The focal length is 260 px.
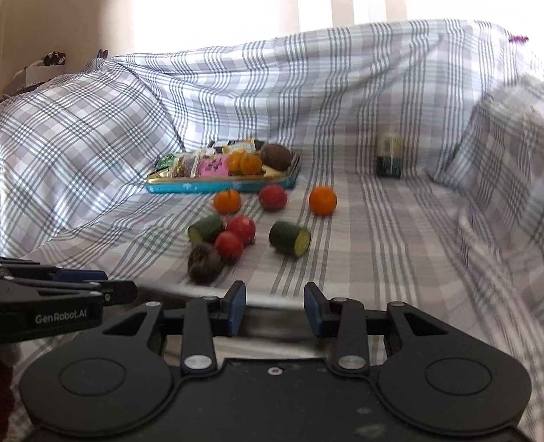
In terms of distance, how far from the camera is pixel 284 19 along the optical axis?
0.502m

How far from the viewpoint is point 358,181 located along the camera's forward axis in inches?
19.24

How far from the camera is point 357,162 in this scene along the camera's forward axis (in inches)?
22.42

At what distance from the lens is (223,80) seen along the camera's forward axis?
1.942 feet

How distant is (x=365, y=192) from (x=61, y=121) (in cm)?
64.5

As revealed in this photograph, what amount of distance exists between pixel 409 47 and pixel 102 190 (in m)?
0.718

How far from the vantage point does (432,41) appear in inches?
15.03

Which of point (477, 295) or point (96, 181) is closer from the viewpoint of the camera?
point (477, 295)

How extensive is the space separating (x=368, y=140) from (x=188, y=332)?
1.867ft

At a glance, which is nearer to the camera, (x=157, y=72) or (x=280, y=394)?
(x=280, y=394)

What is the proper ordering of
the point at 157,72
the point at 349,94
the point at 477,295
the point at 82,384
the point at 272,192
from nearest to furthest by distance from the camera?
the point at 82,384 < the point at 477,295 < the point at 272,192 < the point at 349,94 < the point at 157,72

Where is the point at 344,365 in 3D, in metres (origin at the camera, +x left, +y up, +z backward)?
(-0.017, -0.034, -0.054)

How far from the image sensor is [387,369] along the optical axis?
5.0cm

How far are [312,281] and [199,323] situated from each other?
19.7 cm

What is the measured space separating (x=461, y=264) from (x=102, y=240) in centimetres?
48.8

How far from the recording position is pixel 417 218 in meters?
0.355

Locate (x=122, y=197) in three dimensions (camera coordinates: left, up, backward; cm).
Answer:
(31.6, 5.0, -48.9)

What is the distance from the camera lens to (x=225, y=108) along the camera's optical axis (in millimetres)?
574

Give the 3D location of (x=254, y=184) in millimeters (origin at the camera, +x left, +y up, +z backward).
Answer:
(29, 62, -445)

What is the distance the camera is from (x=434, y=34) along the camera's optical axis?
15.00 inches

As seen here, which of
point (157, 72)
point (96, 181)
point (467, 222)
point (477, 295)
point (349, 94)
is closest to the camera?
point (477, 295)

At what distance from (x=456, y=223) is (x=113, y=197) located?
0.629 metres

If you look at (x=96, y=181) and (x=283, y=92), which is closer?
(x=96, y=181)
